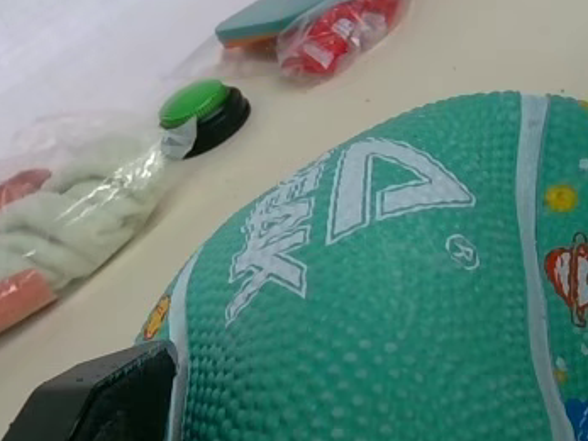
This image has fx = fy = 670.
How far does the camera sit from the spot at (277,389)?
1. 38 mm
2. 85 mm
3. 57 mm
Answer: 2
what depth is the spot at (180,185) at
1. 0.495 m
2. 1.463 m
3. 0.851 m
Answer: 1
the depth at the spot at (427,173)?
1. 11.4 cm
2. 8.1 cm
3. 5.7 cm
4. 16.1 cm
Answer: 1
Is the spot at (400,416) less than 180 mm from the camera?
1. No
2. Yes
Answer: 2
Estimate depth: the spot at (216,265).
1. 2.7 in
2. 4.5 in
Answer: 2
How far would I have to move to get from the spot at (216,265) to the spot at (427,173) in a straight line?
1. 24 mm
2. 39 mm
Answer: 2
